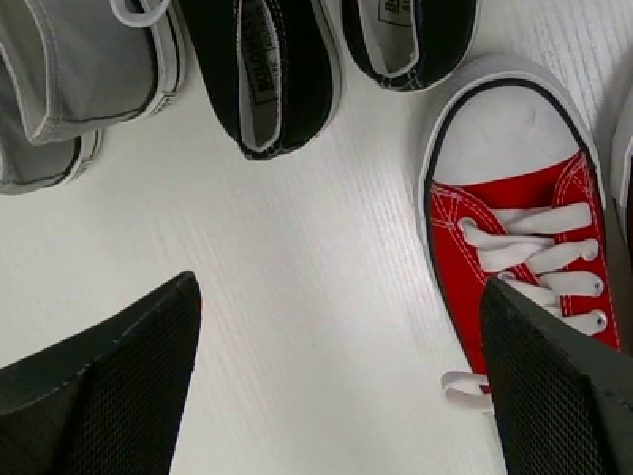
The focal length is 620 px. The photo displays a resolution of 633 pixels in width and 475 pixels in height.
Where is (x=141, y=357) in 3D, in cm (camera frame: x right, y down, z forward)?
(-3.0, 2.0, 10.8)

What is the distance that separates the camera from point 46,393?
80 mm

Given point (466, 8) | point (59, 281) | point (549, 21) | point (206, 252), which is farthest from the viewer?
point (59, 281)

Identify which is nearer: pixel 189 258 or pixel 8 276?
pixel 189 258

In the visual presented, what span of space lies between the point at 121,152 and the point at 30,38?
82mm

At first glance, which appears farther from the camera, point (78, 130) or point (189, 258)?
point (189, 258)

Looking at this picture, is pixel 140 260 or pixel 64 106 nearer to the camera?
pixel 64 106

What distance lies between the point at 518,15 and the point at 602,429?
256 mm

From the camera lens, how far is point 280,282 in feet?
1.163

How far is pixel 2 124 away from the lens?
282mm

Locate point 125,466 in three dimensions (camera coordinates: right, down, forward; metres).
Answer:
(-0.030, 0.037, 0.102)

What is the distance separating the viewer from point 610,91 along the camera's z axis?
291mm

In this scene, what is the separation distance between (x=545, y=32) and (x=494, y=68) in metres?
0.046

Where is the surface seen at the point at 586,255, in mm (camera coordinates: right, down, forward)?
(118, 8, 264)

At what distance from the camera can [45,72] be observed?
27.8cm

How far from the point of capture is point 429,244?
0.304 meters

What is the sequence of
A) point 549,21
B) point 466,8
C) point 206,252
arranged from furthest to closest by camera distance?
point 206,252 → point 549,21 → point 466,8

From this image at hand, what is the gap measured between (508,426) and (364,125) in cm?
22.0

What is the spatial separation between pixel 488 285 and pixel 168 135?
9.42 inches

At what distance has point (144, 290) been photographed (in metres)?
0.372

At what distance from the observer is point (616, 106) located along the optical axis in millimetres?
292

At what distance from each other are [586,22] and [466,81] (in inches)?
2.81

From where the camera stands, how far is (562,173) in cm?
26.4
